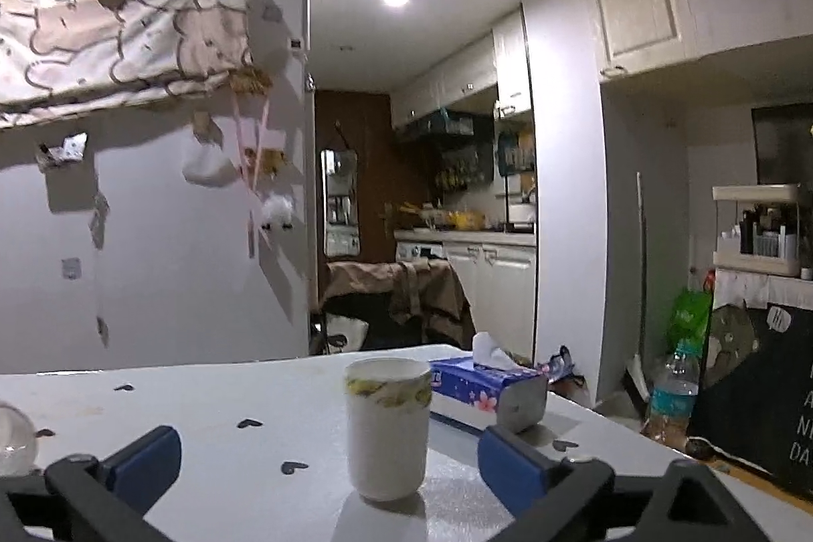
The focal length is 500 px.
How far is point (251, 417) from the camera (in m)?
0.542
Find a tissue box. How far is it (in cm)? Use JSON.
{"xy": [484, 382], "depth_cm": 45.6}
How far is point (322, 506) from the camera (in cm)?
35.4
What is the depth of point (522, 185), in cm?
263.7
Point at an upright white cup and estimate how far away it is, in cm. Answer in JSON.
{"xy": [386, 427], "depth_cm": 34.1}
